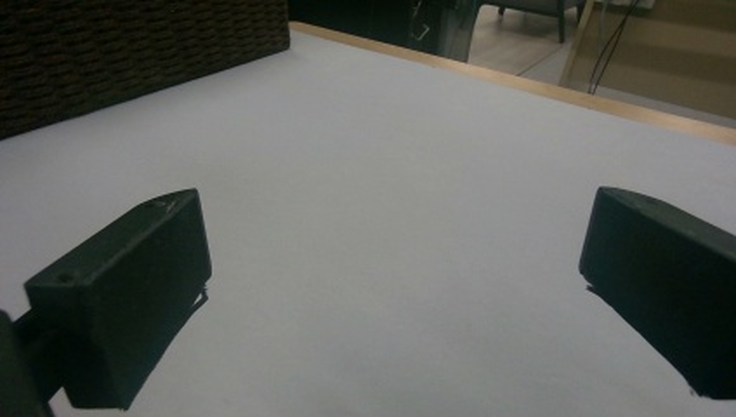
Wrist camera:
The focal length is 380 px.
camera-to-basket at pixel (131, 52) distance: 40 centimeters.
camera range to the point at (144, 63): 41 centimeters.
dist the point at (254, 216) to the basket at pixel (131, 52): 27 centimeters.
point-to-point distance the point at (271, 337)–the point at (141, 332): 14 centimeters.
